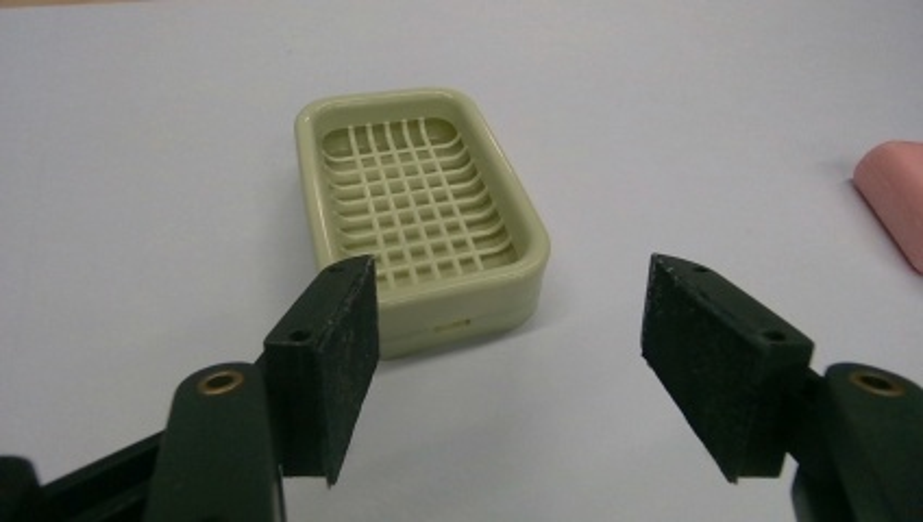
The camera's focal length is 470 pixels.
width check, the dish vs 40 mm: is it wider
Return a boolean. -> true
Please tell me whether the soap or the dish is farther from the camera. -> the soap
